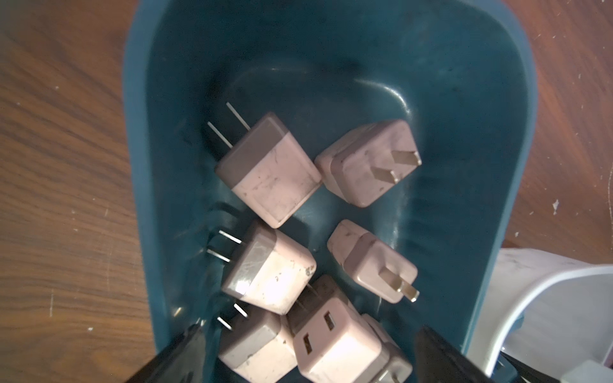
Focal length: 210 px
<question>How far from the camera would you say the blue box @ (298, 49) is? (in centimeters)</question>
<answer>That's 11.1 cm.</answer>
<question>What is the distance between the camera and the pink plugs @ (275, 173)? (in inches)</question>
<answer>The pink plugs @ (275, 173) sits about 4.3 in away.</answer>
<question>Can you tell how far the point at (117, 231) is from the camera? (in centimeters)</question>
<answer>Approximately 12.3 cm.</answer>
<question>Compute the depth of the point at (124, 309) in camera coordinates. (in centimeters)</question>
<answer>Depth: 13.5 cm.</answer>
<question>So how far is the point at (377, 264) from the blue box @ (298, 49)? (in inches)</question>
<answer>About 4.5 in.</answer>
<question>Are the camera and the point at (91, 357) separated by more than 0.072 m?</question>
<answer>Yes.</answer>
